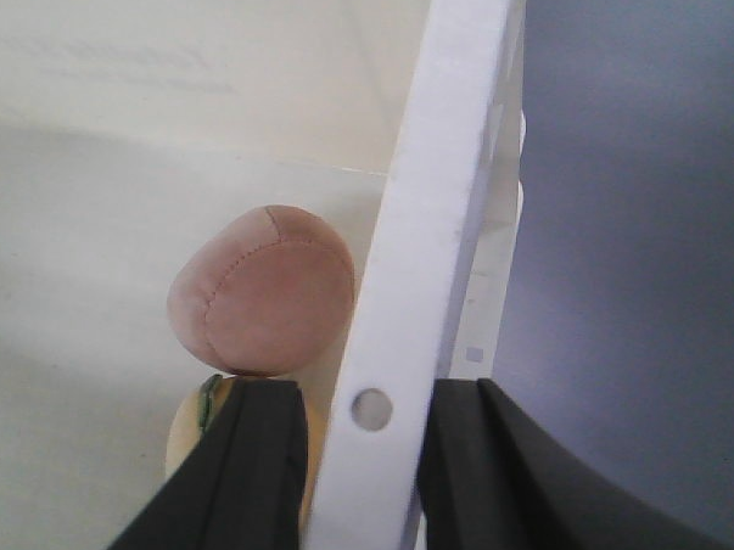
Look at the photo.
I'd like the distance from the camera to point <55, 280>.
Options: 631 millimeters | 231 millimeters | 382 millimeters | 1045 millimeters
382 millimeters
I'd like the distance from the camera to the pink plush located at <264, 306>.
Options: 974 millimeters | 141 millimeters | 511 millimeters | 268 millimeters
268 millimeters
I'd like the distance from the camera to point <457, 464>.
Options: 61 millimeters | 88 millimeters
88 millimeters
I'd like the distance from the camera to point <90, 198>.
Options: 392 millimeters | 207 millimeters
392 millimeters
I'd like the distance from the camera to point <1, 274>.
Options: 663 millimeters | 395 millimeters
395 millimeters
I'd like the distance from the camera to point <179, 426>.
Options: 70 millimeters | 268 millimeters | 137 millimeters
268 millimeters
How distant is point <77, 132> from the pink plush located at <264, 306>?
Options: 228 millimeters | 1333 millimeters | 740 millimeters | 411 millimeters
228 millimeters
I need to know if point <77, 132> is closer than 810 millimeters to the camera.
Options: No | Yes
Yes
